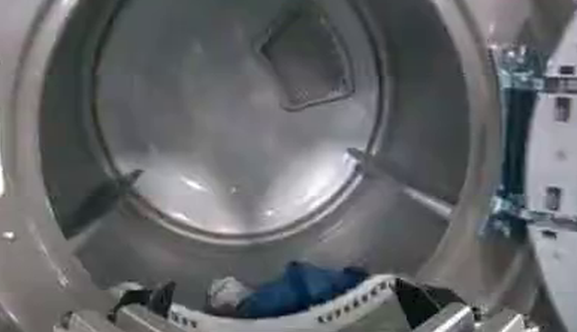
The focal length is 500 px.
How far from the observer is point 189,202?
76 millimetres

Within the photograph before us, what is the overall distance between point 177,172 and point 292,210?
0.062 feet

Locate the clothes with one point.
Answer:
[295,289]

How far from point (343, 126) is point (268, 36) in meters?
0.02

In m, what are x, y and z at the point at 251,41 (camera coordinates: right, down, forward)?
(-0.006, -0.019, 0.074)

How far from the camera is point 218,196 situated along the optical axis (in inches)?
3.02

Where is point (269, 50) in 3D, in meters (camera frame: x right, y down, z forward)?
(-0.003, -0.018, 0.075)

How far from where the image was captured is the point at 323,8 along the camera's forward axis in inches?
2.90

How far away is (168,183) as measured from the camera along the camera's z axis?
0.08m

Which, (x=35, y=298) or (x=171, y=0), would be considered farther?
(x=171, y=0)

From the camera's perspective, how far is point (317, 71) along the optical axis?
0.08 metres

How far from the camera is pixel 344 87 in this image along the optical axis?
0.08 m

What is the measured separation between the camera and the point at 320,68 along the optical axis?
7.6 centimetres

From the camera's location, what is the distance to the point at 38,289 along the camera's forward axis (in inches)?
1.18

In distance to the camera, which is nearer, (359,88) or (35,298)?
(35,298)
